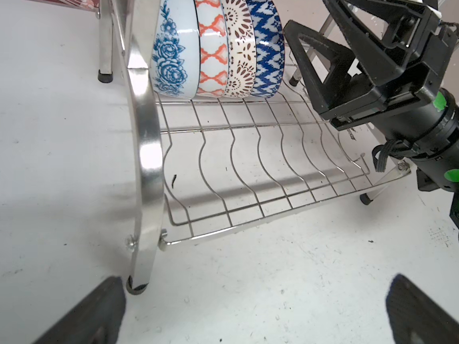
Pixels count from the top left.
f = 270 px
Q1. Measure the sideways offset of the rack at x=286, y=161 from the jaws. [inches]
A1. Best guess: 1.9 inches right.

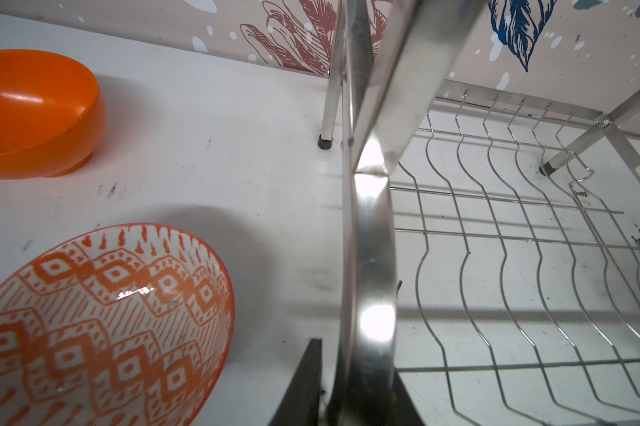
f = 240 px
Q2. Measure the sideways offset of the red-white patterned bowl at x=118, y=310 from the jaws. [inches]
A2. Best guess: 5.8 inches left.

